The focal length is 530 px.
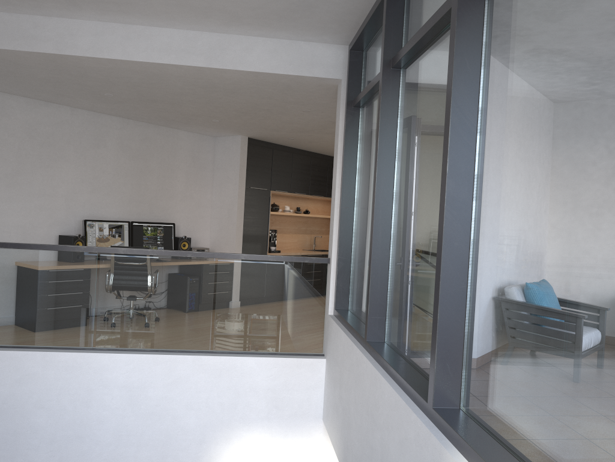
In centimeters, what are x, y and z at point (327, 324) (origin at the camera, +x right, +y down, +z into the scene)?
(18, 84, 480)

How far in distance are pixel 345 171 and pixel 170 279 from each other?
182 centimetres

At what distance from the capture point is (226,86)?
5233 mm

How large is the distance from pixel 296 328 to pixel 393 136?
213 centimetres

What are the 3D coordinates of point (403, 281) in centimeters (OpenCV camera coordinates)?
(57, 30, 319)

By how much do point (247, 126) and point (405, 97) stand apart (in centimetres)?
442

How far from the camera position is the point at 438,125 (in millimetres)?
2748

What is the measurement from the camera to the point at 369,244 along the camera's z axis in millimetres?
4112

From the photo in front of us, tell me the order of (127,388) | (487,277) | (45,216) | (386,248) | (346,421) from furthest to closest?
(45,216) > (127,388) > (346,421) > (386,248) > (487,277)

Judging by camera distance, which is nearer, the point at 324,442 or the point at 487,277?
the point at 487,277

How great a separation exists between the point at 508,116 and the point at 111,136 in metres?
6.29

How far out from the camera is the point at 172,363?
15.2 feet

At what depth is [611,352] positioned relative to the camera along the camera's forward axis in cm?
139

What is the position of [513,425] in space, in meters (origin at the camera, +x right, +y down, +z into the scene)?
(0.71, 0.68, 1.85)

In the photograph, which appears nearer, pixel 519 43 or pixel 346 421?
pixel 519 43

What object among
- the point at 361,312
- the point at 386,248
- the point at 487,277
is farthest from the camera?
the point at 361,312

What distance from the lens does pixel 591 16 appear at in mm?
1541

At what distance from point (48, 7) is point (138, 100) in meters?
1.91

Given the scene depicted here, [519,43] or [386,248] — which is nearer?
[519,43]

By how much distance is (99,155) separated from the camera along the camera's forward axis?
23.3ft

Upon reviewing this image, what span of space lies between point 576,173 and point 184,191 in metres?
7.20

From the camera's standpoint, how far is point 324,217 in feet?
35.1

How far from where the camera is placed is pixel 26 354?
448 centimetres
